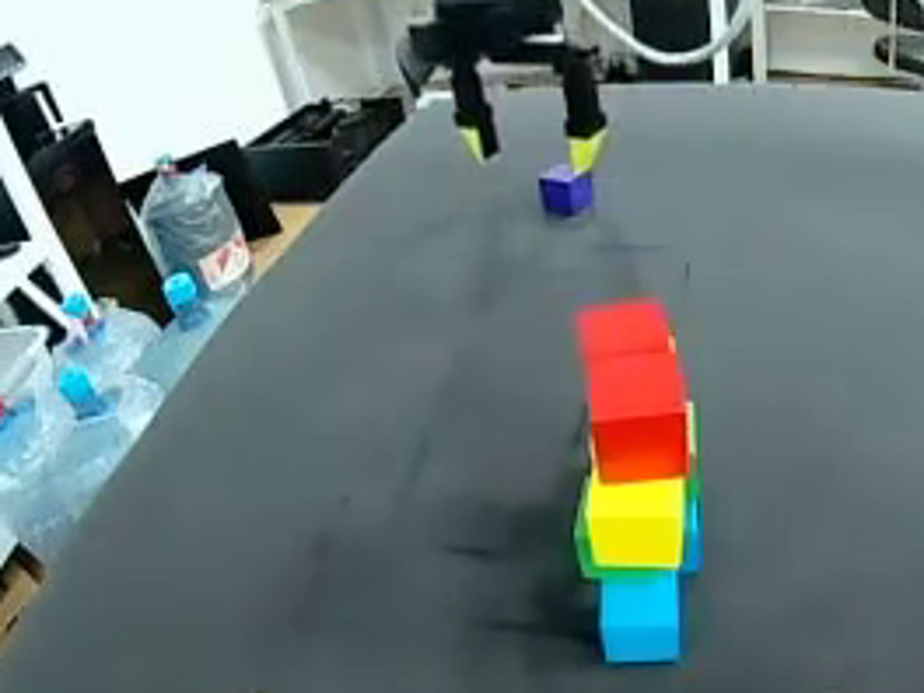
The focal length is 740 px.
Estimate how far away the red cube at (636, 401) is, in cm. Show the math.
Actual span: about 4.2 cm
Edges: (633, 356), (642, 482)
Span in pixels = sqrt((642 - 633)^2 + (482 - 356)^2) = 126 px
Distance from the camera = focal length * actual span / span in pixels = 740 * 4.2 / 126 = 24.7 cm
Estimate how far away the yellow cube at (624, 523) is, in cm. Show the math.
Actual span: about 3.4 cm
Edges: (582, 523), (684, 523)
Span in pixels = 684 - 582 = 102 px
Distance from the camera = focal length * actual span / span in pixels = 740 * 3.4 / 102 = 24.7 cm
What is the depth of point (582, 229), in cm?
54.2
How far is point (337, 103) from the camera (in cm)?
267.0
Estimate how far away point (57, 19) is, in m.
1.65
